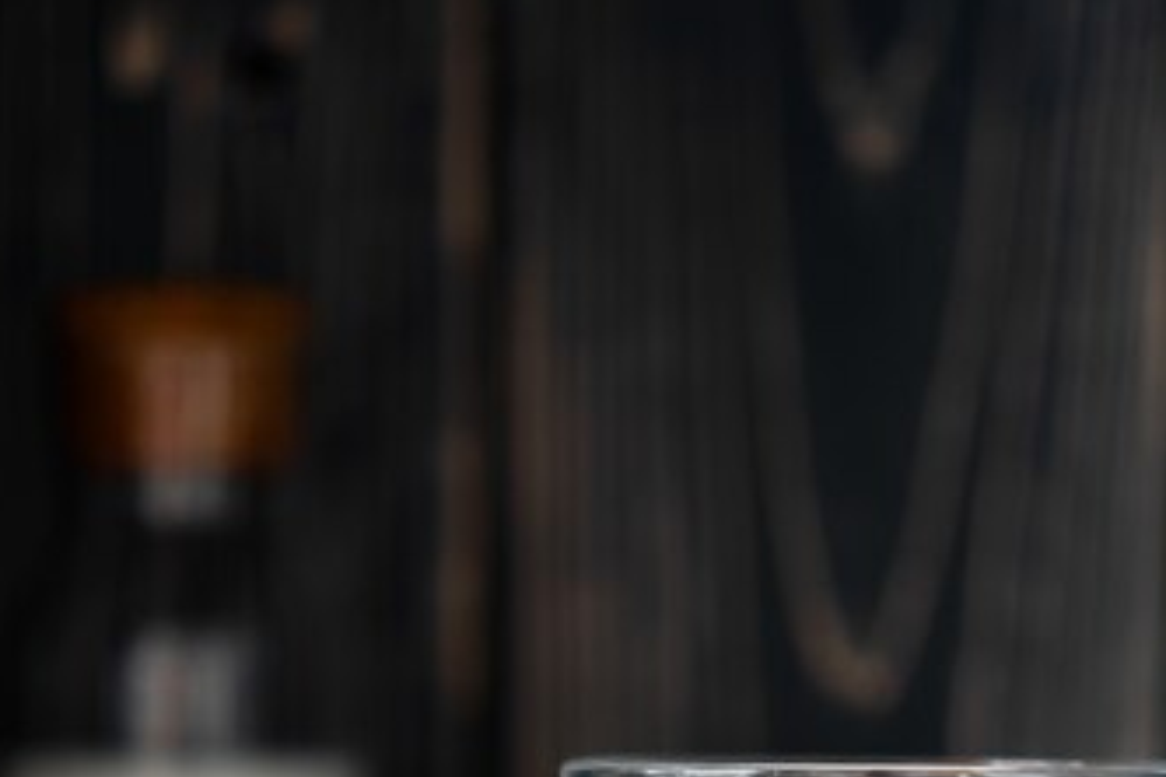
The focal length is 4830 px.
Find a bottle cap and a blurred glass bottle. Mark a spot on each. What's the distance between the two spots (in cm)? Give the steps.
Bottle cap: at (183, 376), depth ≈ 91.5 cm
Blurred glass bottle: at (176, 733), depth ≈ 93.3 cm
Offset across the image ≈ 6.7 cm
Depth offset = 93.3 − 91.5 = 1.8 cm
Straight-line distance = √(offset across the image² + depth offset²) = √(6.7² + 1.8²) = 6.9 cm
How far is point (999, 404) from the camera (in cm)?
97.4
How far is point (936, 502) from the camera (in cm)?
97.7
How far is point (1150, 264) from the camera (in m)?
0.95
